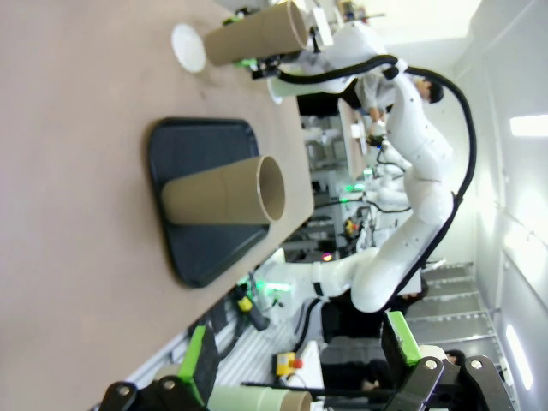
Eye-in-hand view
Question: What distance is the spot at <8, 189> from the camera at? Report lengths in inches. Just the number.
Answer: 8.5

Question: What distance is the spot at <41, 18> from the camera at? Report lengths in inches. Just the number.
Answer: 9.0

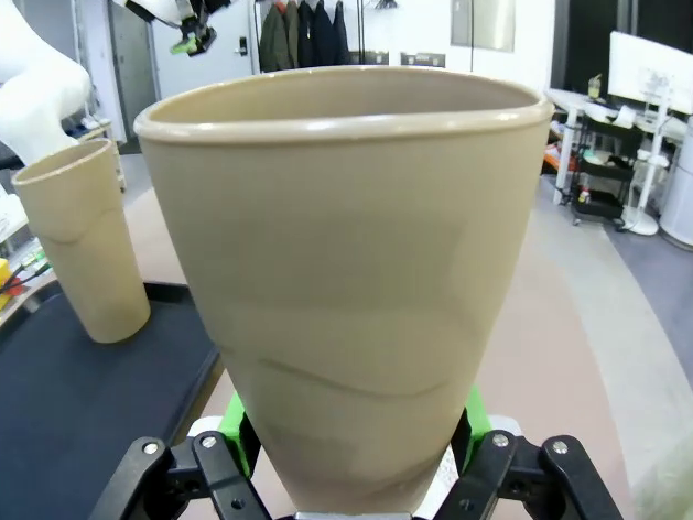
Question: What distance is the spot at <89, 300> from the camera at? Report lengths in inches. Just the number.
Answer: 10.5

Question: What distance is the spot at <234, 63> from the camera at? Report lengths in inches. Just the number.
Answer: 140.9

